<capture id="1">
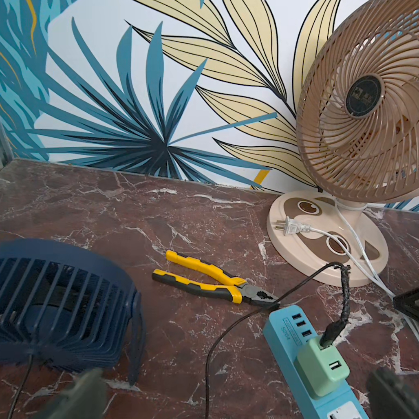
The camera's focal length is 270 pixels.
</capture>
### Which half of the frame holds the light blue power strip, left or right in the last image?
right

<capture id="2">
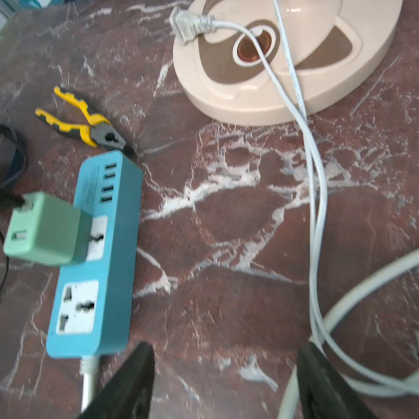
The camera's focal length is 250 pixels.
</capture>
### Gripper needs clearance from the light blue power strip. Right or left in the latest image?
right

